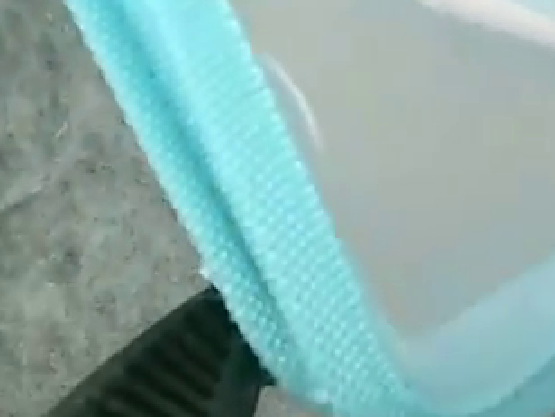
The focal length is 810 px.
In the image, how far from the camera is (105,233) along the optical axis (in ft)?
0.653

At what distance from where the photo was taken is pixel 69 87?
202 mm

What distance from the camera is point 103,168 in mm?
201

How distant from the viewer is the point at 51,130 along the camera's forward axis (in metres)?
0.201

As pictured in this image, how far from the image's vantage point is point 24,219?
0.651ft

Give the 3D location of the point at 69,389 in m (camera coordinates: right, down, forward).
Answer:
(-0.047, 0.041, 0.195)

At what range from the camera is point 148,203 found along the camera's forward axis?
20.0cm

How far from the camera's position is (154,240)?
0.200m

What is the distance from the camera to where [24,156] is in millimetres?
200

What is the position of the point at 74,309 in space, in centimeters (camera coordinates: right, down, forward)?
(-4.6, 2.3, 19.7)

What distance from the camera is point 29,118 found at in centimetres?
20.1
